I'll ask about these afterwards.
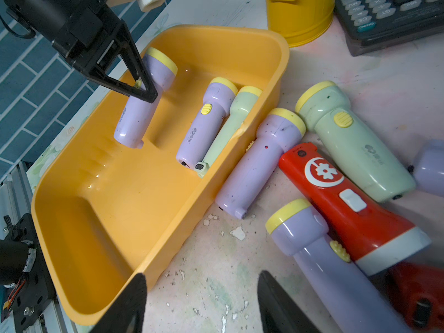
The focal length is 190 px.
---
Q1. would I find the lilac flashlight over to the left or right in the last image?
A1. left

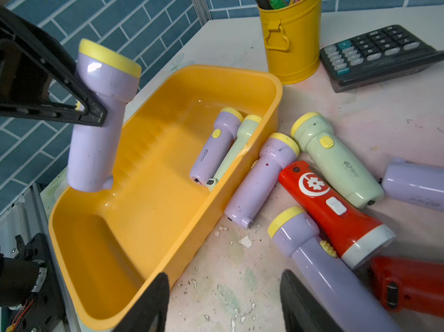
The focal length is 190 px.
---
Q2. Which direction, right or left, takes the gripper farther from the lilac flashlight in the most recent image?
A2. right

